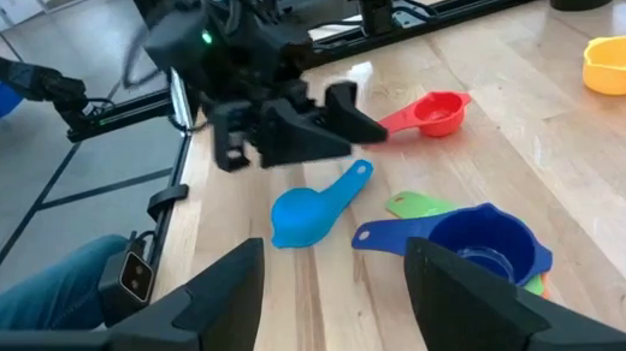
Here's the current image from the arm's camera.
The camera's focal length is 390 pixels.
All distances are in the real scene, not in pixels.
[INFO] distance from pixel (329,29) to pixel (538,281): 0.634 metres
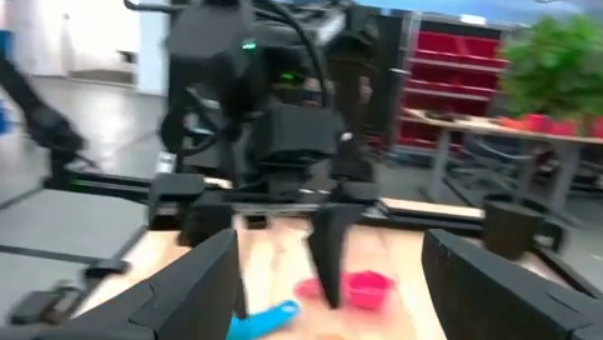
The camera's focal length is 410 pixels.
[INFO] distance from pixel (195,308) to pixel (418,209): 0.857 metres
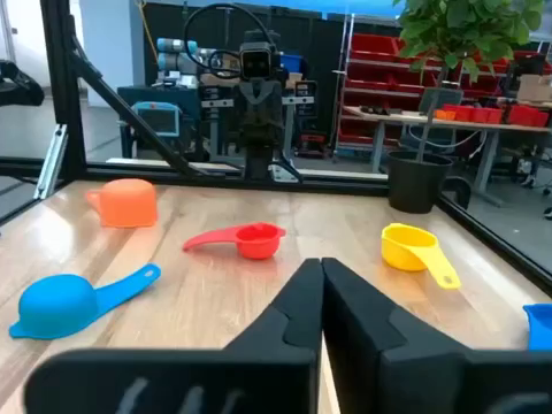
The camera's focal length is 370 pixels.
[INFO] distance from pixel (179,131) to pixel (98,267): 2.383 metres
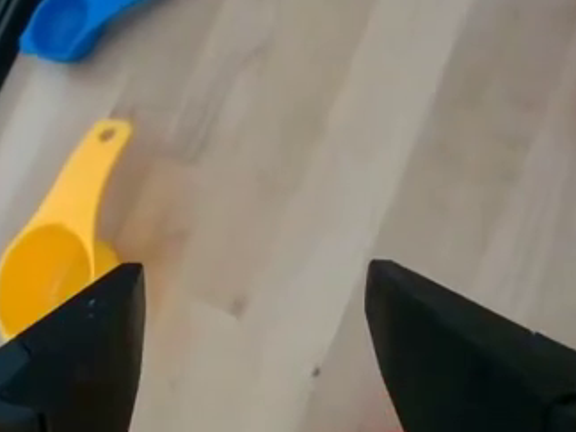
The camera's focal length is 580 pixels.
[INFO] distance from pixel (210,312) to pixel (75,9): 0.230 metres
